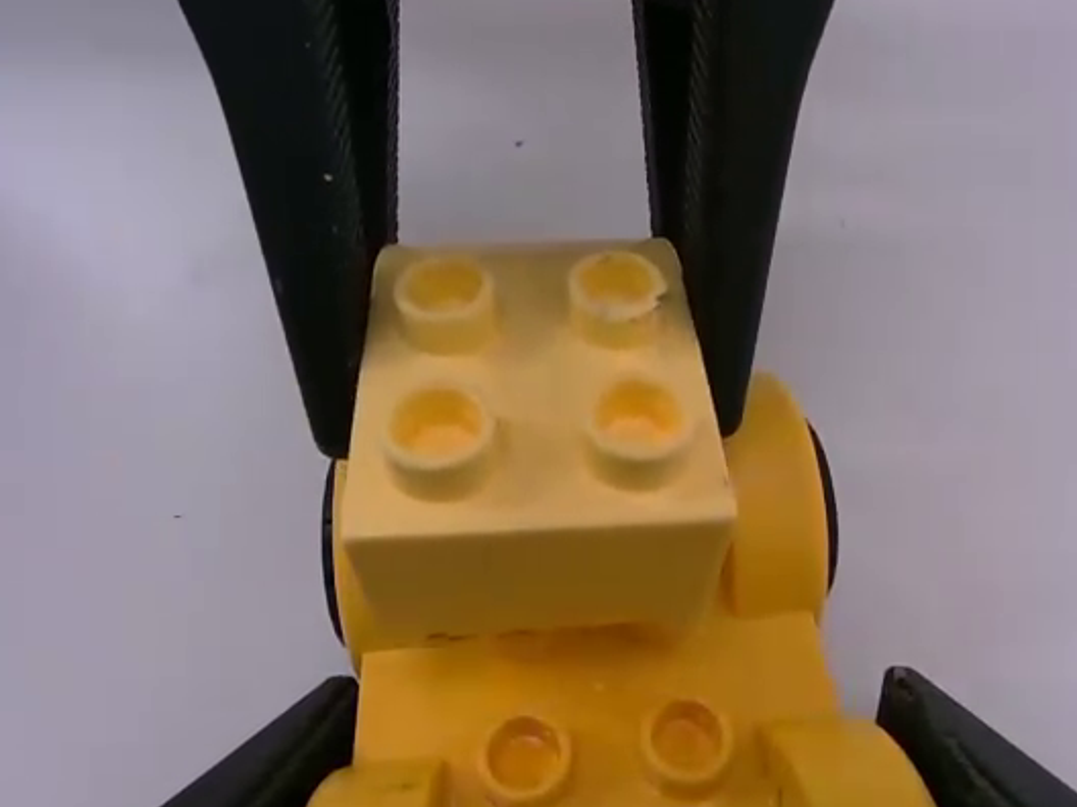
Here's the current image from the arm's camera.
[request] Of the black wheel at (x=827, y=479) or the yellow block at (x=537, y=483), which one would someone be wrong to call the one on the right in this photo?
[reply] The yellow block.
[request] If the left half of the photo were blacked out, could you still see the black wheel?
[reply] Yes.
